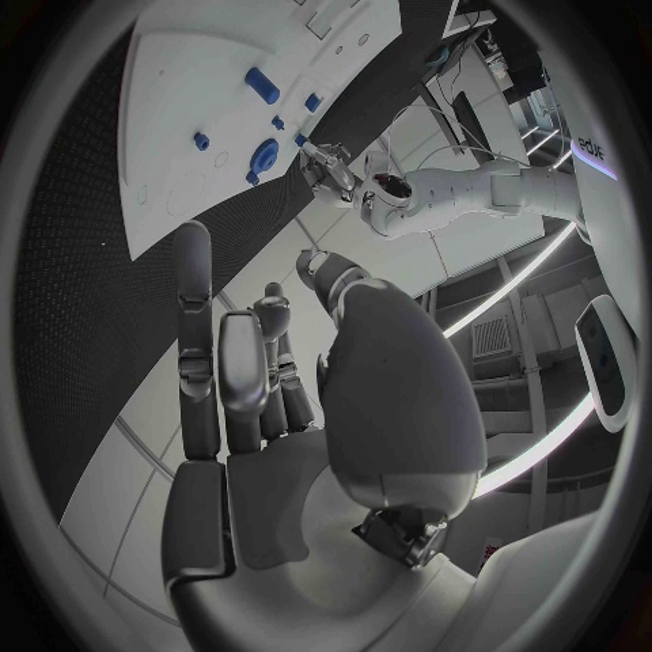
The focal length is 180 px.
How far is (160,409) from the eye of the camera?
63.6 cm

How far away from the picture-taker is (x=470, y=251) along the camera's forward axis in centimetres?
81.8

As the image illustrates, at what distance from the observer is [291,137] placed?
0.260 meters

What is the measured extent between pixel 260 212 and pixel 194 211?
0.867 feet

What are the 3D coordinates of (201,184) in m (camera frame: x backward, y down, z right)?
(-0.174, -0.140, -0.147)

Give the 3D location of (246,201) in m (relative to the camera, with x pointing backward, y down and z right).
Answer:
(-0.331, -0.204, -0.153)

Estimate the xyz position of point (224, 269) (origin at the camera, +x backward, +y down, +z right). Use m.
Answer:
(-0.507, -0.135, -0.291)

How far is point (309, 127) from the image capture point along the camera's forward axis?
0.270 meters

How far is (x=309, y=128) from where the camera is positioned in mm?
274

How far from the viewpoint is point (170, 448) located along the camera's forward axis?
0.661m

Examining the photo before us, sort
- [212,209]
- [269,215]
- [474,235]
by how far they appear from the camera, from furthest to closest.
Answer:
[474,235]
[269,215]
[212,209]

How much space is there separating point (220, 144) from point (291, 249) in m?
0.828

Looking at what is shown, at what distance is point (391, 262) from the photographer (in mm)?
972

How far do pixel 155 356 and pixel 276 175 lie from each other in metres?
0.481

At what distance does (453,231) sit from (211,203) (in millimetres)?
1107

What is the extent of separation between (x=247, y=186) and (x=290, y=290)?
0.686 metres

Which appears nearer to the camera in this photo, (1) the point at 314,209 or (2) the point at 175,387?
(2) the point at 175,387

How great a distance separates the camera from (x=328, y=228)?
39.46 inches

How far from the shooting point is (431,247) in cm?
88.3

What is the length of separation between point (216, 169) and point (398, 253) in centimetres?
96.6

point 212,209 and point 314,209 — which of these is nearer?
point 212,209

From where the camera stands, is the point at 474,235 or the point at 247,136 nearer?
the point at 247,136

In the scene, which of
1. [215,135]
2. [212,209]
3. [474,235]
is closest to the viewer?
[215,135]
